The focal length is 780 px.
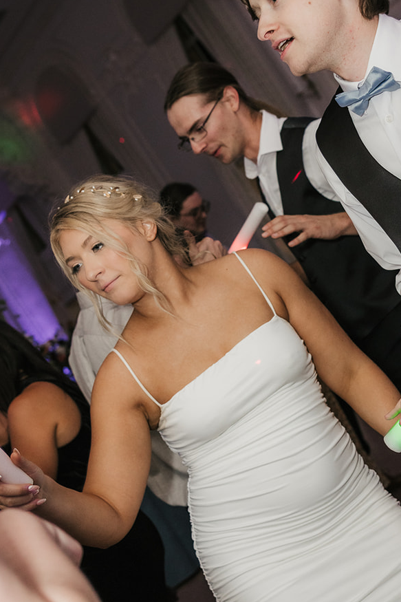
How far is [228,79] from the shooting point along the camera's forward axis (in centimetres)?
292

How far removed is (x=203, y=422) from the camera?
1879 mm

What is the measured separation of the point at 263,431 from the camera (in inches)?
74.6

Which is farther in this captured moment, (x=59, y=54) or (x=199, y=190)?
(x=59, y=54)

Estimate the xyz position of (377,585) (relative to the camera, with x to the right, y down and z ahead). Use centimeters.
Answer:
(42, 67, 180)

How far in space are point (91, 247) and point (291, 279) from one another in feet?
1.73

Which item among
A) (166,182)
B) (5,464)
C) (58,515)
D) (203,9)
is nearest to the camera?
(5,464)

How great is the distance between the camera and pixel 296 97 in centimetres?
574

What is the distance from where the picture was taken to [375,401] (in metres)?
1.99

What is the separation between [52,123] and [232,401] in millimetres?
8132

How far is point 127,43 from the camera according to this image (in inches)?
297

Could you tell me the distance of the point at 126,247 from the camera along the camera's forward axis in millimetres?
1931

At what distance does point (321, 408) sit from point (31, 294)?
31.4ft

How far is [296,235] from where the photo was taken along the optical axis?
2842mm

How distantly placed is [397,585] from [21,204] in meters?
9.89

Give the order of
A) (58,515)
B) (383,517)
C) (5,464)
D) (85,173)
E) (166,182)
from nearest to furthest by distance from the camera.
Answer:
1. (5,464)
2. (58,515)
3. (383,517)
4. (166,182)
5. (85,173)

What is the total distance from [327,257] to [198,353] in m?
0.86

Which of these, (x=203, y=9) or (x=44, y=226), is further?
(x=44, y=226)

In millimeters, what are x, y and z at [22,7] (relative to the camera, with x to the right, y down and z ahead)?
(-1733, -2876, 8059)

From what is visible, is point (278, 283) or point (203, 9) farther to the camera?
point (203, 9)

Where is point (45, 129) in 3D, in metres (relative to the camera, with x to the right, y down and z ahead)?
(-1.83, -2.03, 9.68)

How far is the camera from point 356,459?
1973 millimetres

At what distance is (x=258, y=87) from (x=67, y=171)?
4267mm
